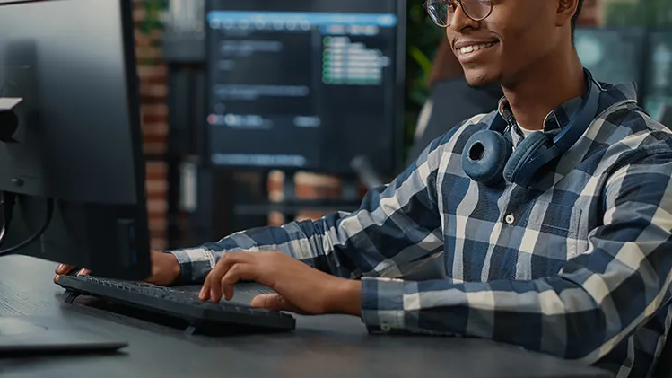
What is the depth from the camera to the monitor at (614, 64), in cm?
540.7
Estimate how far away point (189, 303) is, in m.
2.403
